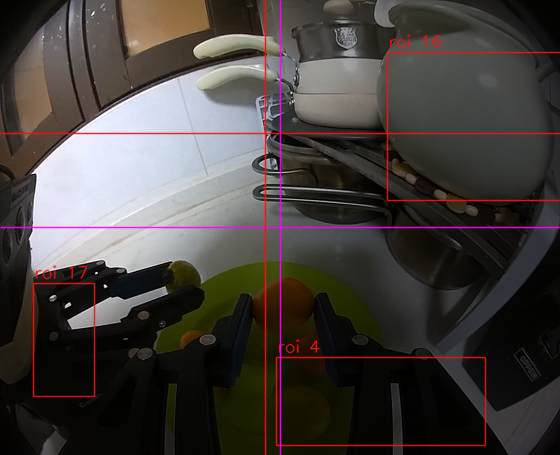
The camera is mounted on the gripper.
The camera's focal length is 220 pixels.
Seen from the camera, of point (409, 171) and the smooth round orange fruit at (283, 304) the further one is point (409, 171).
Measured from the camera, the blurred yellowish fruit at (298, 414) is 10.5 cm away.
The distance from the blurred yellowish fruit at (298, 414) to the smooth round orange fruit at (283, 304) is 8.0 cm.
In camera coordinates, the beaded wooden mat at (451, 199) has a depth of 11.0 cm.
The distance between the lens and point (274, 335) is 16.1 cm.
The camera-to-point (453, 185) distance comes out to 10.5 cm.
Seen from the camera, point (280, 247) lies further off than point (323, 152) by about 7.9 cm.
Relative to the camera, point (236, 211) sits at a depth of 36.3 cm.
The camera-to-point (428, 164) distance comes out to 11.2 cm.
